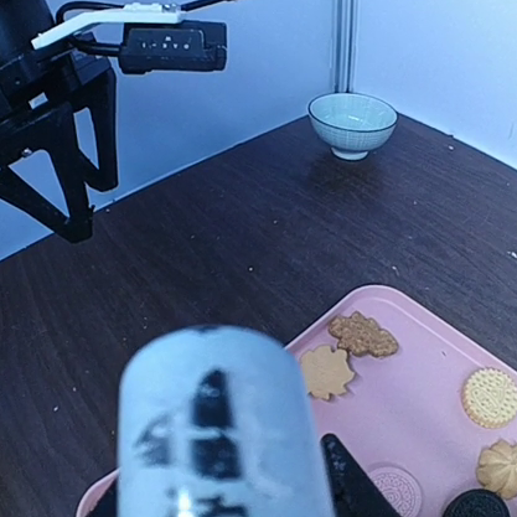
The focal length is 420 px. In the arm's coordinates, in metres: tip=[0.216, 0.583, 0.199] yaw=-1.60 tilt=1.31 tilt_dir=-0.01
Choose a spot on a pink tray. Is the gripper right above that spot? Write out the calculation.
Pink tray: pixel (399, 418)
Spot straight below the gripper: (241, 454)
Gap right in the image ≈ 0.101 m
Gap up in the image ≈ 0.082 m
Image right, in the arm's axes = (cos(yaw), sin(yaw)) = (cos(-1.60), sin(-1.60)) = (-0.029, -1.000)
Image up, in the arm's axes = (-sin(yaw), cos(yaw)) = (1.000, -0.029)
Move = gap right × image right + gap up × image up = 0.101 × (-0.029, -1.000) + 0.082 × (1.000, -0.029) = (0.079, -0.103) m
Goal = tip + move = (0.216, 0.583) + (0.079, -0.103) = (0.295, 0.480) m
Distance to move = √(0.079² + (-0.103)²) = 0.130 m
Lined up (within 0.02 m)? 0.130 ≥ 0.02, so no
